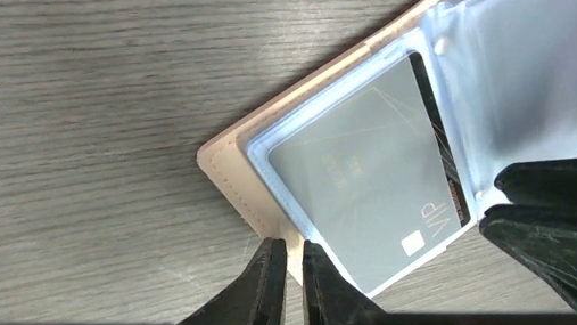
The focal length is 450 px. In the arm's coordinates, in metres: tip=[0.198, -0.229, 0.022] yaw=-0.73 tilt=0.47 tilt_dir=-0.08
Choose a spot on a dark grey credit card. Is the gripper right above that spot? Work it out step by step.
Dark grey credit card: pixel (368, 169)
Spot straight below the gripper: (285, 237)
Offset right in the image ≈ 0.029 m
Offset up in the image ≈ 0.022 m
Image right, in the arm's axes = (cos(yaw), sin(yaw)) = (cos(-0.73), sin(-0.73)) = (0.745, -0.667)
Image up, in the arm's axes = (-sin(yaw), cos(yaw)) = (0.667, 0.745)
Move = offset right × image right + offset up × image up = 0.029 × (0.745, -0.667) + 0.022 × (0.667, 0.745) = (0.036, -0.003) m
Target = tip + move = (0.198, -0.229) + (0.036, -0.003) = (0.234, -0.232) m
Distance to move = √(0.036² + (-0.003)²) = 0.036 m
Lined up (within 0.02 m)? 0.036 ≥ 0.02, so no
